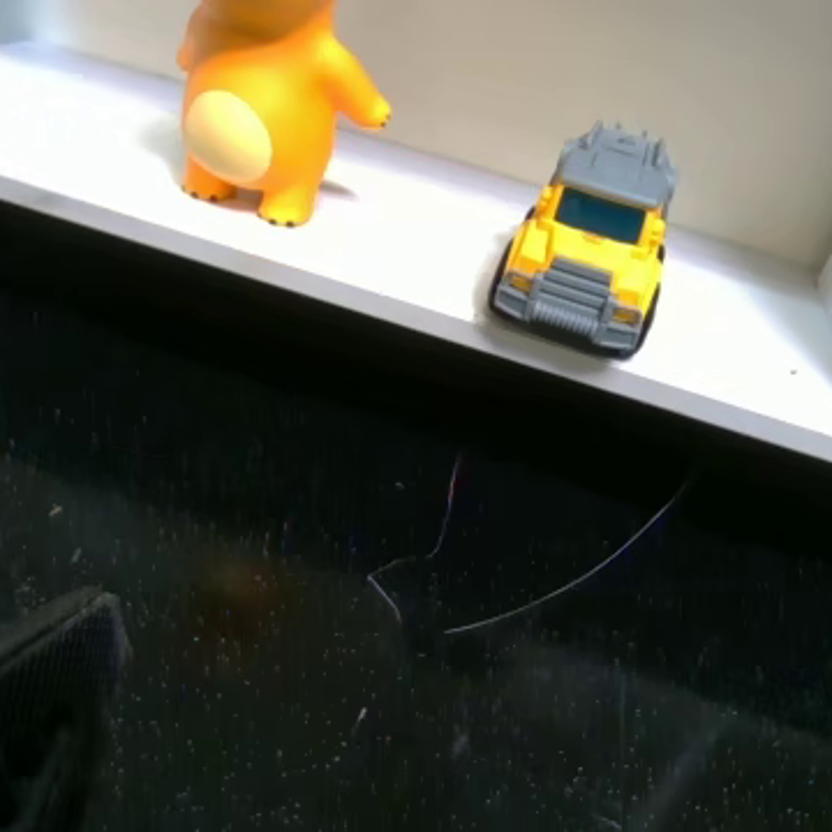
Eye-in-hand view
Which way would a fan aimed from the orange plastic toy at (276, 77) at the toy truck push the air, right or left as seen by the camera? Right
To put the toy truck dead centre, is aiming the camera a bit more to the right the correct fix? Yes
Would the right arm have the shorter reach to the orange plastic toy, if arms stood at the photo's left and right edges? No
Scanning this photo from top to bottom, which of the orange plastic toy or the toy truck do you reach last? The toy truck
